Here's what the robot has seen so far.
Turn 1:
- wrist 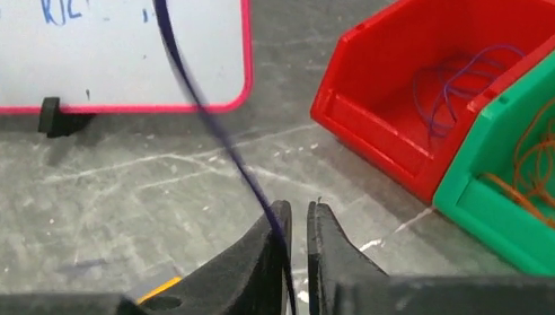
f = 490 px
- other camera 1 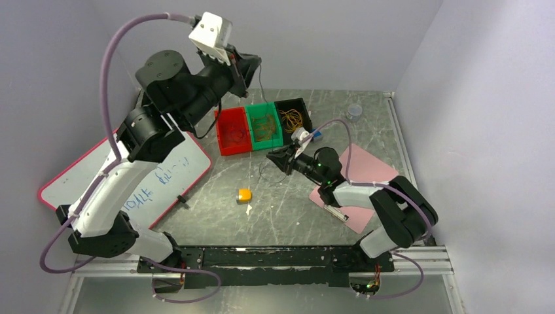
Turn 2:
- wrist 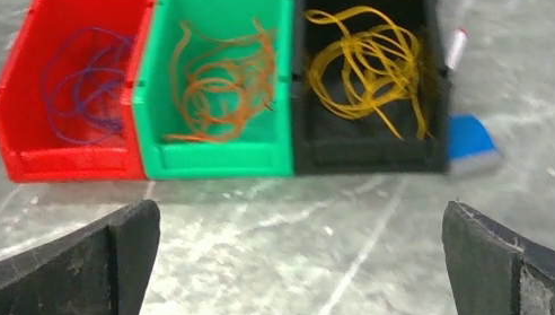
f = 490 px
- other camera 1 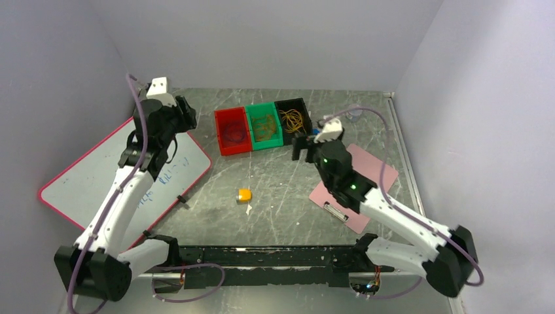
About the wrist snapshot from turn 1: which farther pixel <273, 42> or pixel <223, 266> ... pixel <273, 42>
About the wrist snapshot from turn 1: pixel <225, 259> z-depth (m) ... 0.097
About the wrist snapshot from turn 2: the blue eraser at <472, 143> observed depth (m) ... 0.388
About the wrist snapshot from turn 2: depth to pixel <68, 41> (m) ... 0.497
